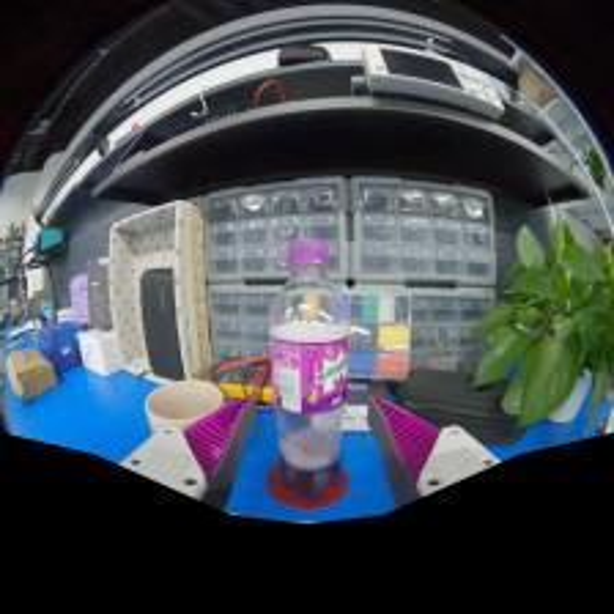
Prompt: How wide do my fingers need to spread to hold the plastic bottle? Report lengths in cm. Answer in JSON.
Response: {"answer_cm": 5}

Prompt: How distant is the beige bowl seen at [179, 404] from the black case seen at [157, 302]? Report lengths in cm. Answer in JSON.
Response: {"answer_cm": 21}

